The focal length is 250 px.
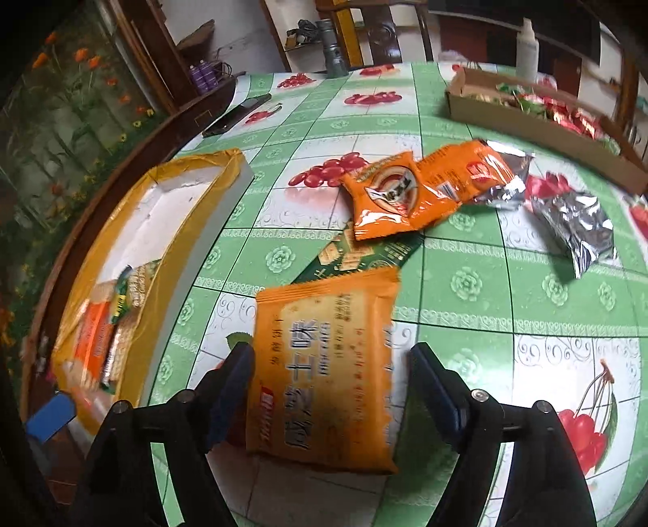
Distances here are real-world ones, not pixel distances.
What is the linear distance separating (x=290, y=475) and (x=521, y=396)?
0.13 m

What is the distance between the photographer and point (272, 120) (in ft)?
1.10

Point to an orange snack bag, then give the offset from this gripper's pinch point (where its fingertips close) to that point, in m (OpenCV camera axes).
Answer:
[389, 198], offset (0.038, -0.091, 0.030)

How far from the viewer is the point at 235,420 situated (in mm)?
123

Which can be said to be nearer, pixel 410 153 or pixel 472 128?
pixel 410 153

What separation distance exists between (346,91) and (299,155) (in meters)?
0.23

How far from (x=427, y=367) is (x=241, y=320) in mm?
118

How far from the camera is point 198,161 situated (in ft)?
0.79

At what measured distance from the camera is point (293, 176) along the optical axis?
0.22 metres

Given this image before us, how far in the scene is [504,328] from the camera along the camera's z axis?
0.11m

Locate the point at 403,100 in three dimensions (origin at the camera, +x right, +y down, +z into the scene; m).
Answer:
(0.107, -0.259, 0.283)

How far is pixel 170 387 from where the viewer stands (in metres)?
0.14

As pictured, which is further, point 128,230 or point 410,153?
point 128,230

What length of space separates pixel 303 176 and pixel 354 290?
0.15 metres

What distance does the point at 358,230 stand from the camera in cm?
14.6

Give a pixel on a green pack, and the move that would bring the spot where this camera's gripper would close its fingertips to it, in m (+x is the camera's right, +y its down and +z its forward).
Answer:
(357, 253), offset (0.015, -0.052, 0.022)

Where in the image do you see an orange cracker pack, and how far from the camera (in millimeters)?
(324, 369), 101 millimeters

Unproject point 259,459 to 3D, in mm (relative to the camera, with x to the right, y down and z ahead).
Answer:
(-40, 100, 109)

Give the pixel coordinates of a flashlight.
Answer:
(334,54)

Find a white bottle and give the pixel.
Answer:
(527,44)

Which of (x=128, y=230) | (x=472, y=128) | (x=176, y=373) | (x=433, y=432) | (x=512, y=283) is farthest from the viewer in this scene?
(x=128, y=230)

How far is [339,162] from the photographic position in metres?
0.22
